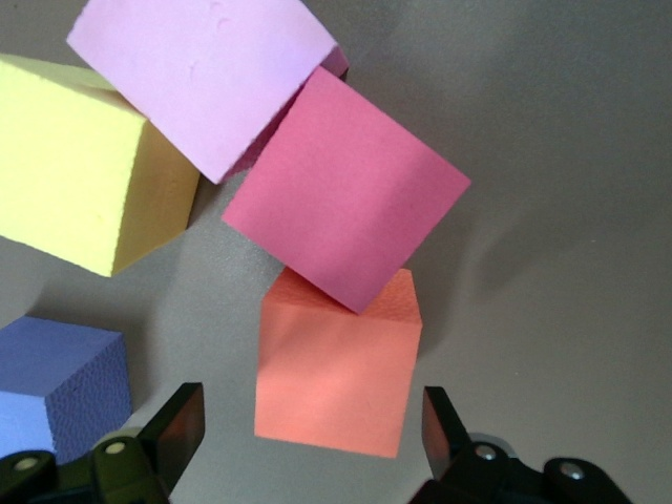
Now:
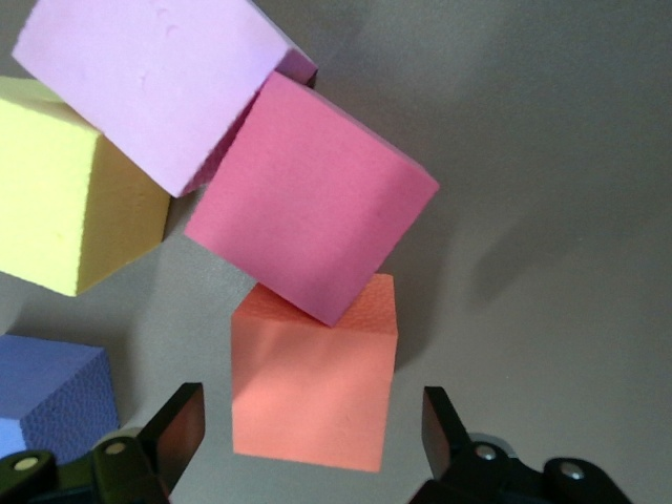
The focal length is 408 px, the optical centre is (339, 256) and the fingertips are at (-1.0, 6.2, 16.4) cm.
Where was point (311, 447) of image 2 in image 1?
[330, 432]
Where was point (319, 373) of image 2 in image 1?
[342, 360]
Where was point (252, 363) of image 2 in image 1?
[279, 348]
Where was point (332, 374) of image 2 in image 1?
[355, 361]
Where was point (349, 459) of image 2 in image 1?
[367, 444]
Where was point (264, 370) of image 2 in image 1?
[289, 355]
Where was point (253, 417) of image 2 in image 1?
[276, 400]
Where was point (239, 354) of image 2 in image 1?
[267, 338]
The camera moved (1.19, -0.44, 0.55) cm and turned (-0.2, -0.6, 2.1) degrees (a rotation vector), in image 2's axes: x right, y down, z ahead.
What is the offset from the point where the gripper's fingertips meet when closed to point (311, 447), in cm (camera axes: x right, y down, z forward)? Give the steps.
In image 1: (330, 432)
Lens distortion: small
Corrected for the turn = (330, 432) rotated by (0.2, 0.6, -2.1) degrees = (341, 430)
Shift in x = 341 - 311 = 30 px
Pixels from centre = 341 - 339 = 2 px
Depth = (focal length × move right - pixels from centre × move ahead) / shift = (408 × 1.19 - 2 × 0.55) / 30 = (485.52 - 1.1) / 30 = 484.42 / 30 = 16.1 cm
Right of the camera = (x - centre x) × depth / focal length = (311 - 339) × 16.1 / 408 = -1.1 cm
Down from the camera = (y - centre y) × depth / focal length = (447 - 256) × 16.1 / 408 = 7.5 cm
From the fingertips = (right, down, depth) - fingertips = (-1.1, 7.5, 16.1) - (-1.0, 6.2, 16.4) = (-0.1, 1.3, -0.3) cm
Is that point where the fingertips would close? maybe
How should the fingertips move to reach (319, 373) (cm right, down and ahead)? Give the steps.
In image 1: (342, 360)
Lens distortion: small
Corrected for the turn = (342, 360) rotated by (0.2, 0.6, -2.1) degrees = (350, 358)
Shift in x = 350 - 319 = 31 px
Pixels from centre = 350 - 339 = 11 px
Depth = (focal length × move right - pixels from centre × move ahead) / shift = (408 × 1.19 - 11 × 0.55) / 31 = (485.52 - 6.05) / 31 = 479.47 / 31 = 15.5 cm
Right of the camera = (x - centre x) × depth / focal length = (319 - 339) × 15.5 / 408 = -0.8 cm
Down from the camera = (y - centre y) × depth / focal length = (373 - 256) × 15.5 / 408 = 4.4 cm
From the fingertips = (right, down, depth) - fingertips = (-0.8, 4.4, 15.5) - (-1.0, 6.2, 16.4) = (0.2, -1.8, -0.9) cm
Is that point where the fingertips would close? no
